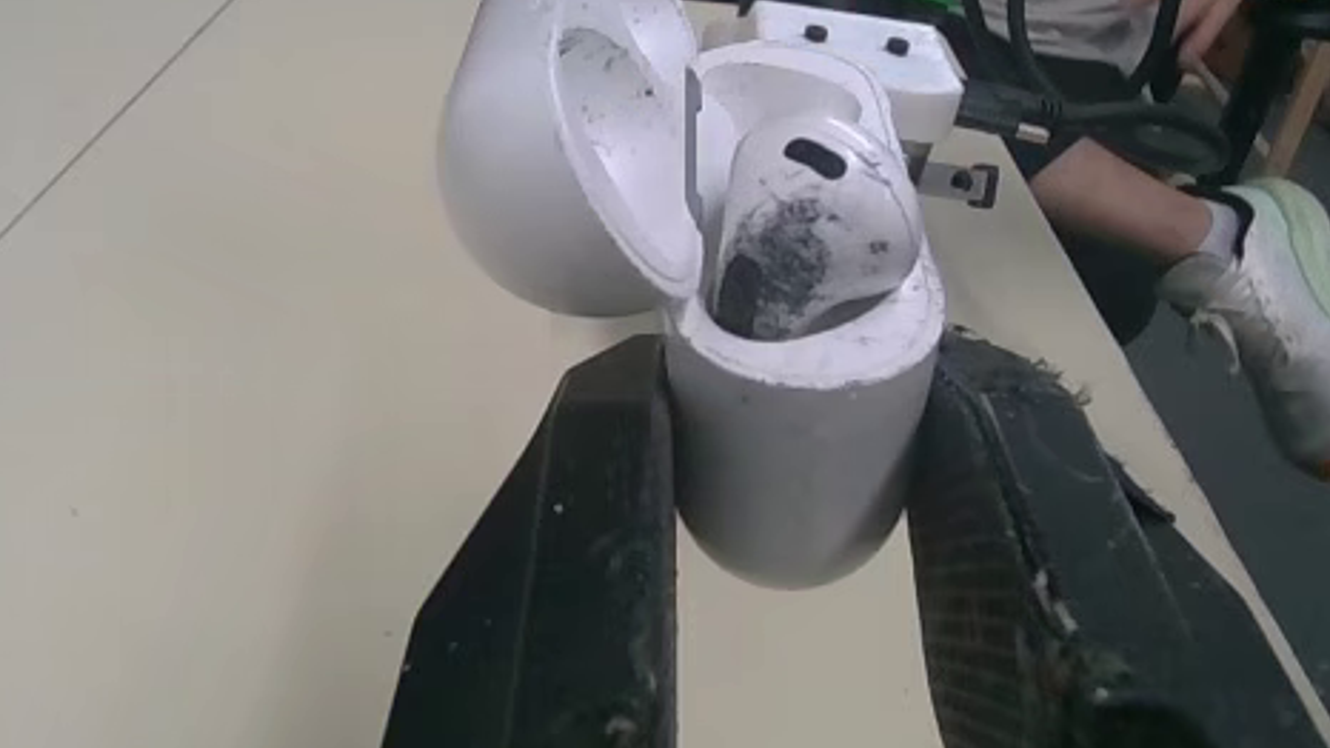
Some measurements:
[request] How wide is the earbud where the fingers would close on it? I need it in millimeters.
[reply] 14 millimetres.
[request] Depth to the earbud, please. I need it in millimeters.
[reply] 80 millimetres.
